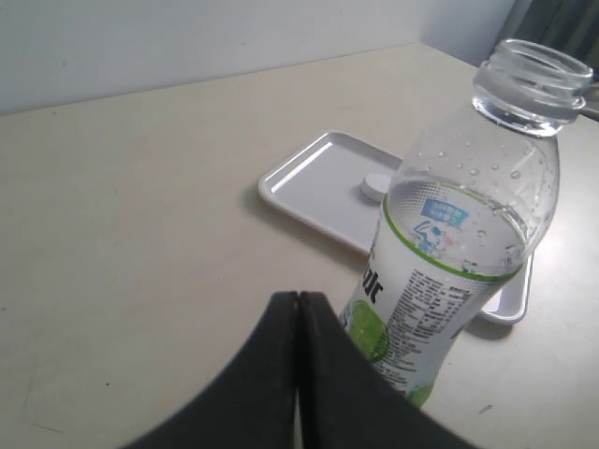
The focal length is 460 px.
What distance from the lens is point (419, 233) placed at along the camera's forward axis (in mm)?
202

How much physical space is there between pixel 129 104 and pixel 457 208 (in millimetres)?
438

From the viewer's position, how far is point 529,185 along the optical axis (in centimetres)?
18.4

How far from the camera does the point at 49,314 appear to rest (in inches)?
11.61

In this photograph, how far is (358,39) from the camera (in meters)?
0.85

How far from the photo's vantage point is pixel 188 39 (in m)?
0.57

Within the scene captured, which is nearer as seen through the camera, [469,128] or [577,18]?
[469,128]

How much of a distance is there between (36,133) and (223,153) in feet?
0.58

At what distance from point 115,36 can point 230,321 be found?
1.152ft

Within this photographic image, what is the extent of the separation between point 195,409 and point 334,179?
0.44m

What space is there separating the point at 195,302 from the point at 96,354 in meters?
0.07

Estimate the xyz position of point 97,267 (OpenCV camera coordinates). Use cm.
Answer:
(-14.3, 4.6, 33.3)

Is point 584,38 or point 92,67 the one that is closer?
point 92,67

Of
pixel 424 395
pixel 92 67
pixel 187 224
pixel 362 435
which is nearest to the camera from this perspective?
pixel 362 435

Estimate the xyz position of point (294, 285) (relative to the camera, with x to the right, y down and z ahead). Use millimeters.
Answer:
(-3, 65, 361)

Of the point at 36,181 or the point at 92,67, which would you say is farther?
the point at 92,67

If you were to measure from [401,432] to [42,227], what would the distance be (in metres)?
0.36

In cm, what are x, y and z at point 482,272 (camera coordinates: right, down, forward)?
(7.8, 2.9, 19.5)

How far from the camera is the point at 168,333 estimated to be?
0.993 ft

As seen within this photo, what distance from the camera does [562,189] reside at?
1.978 ft

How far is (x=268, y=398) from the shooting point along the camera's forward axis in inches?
2.69

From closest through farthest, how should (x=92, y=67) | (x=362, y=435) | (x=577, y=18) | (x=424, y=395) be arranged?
(x=362, y=435) → (x=424, y=395) → (x=92, y=67) → (x=577, y=18)

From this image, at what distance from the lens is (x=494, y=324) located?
377 millimetres
